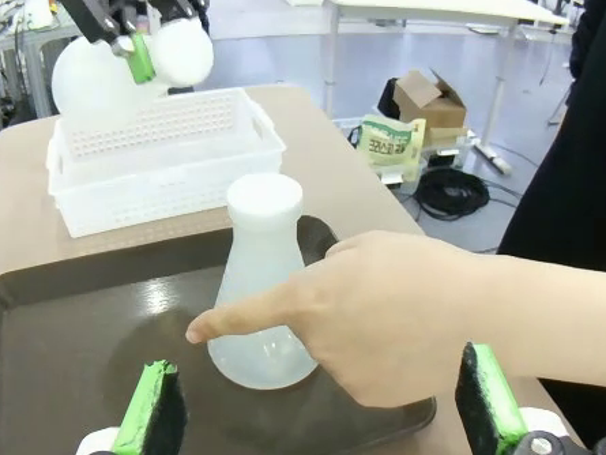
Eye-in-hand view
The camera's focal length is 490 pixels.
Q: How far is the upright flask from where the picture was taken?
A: ~33.6 cm
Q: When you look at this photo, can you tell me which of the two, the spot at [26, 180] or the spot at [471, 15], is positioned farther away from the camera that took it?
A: the spot at [471, 15]
